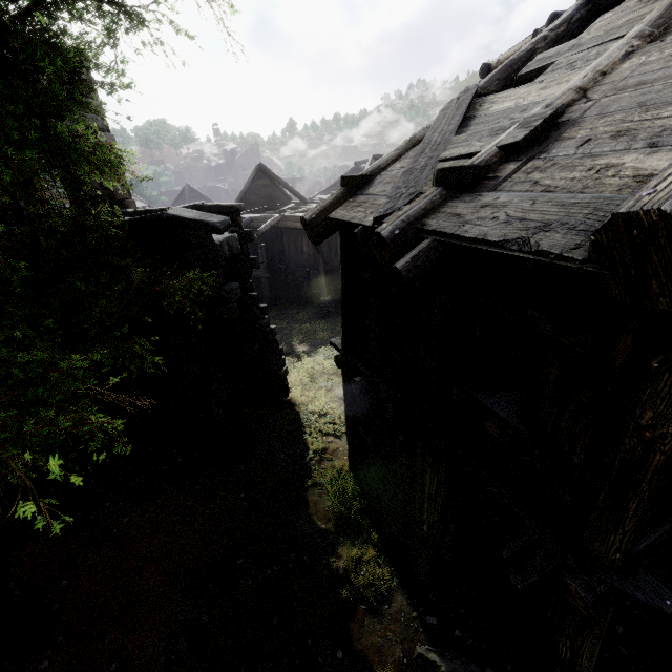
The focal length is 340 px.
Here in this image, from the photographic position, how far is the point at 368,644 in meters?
5.61

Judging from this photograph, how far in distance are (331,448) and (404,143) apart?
8.11m

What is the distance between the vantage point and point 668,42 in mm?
3246

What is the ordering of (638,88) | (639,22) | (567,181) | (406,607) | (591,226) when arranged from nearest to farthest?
(591,226), (567,181), (638,88), (639,22), (406,607)

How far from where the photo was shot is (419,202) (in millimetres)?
3428

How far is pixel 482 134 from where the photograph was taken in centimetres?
402

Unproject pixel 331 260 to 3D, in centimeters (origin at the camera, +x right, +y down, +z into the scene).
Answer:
(-30, -475, 2127)

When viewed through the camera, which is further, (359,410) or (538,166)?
(359,410)

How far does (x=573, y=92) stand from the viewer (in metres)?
3.51

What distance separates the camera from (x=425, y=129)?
5656mm

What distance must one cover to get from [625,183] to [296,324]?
1828cm

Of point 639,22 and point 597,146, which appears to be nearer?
point 597,146

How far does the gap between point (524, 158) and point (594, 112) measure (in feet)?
2.21

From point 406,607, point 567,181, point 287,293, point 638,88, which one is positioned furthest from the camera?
point 287,293

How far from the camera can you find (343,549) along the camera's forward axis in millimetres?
7129

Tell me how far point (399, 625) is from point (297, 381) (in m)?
8.93

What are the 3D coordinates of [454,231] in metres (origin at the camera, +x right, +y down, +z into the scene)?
(1.00, -0.89, 2.85)

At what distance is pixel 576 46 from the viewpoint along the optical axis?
4.64m

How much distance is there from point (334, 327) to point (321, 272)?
130 inches

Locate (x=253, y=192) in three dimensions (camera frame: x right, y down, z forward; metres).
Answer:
(-6.36, -11.05, 25.91)

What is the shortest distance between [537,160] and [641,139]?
75cm

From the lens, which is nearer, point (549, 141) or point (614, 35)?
point (549, 141)

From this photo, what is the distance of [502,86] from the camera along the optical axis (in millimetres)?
5723
